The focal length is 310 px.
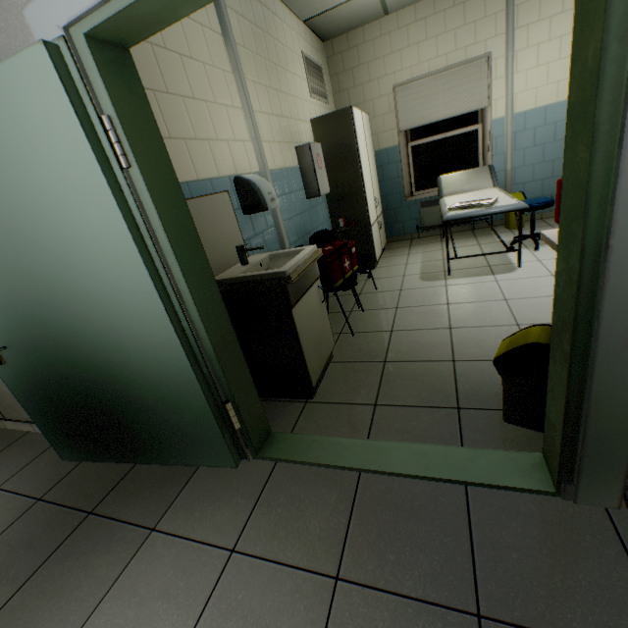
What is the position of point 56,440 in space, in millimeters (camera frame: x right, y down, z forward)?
(-1767, 865, 2154)

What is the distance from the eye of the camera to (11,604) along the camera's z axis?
144 cm

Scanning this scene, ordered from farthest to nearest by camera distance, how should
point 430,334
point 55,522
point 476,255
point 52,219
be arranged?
point 476,255, point 430,334, point 55,522, point 52,219

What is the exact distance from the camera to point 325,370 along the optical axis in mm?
2549

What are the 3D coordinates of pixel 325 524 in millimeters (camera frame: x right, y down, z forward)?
(52, 968, 1444)

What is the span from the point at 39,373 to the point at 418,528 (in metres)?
2.21

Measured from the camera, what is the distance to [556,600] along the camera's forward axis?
1043mm

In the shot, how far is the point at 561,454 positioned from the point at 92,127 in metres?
2.20

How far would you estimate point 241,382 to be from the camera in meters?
1.78

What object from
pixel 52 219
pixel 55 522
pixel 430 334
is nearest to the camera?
pixel 52 219

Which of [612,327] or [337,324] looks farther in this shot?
[337,324]

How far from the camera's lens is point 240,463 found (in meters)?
1.89

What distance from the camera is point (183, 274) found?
144cm

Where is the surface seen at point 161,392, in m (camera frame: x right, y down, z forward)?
(-0.82, 0.42, 1.68)

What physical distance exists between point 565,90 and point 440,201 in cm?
220

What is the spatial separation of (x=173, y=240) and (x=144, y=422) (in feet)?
3.67

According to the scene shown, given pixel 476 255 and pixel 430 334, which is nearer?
pixel 430 334

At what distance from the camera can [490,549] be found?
1213mm

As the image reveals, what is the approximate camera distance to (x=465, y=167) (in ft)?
17.1

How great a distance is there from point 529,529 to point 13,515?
282cm

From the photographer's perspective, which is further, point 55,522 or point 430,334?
point 430,334

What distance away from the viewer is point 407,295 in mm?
3555

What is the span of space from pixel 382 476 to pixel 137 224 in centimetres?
165
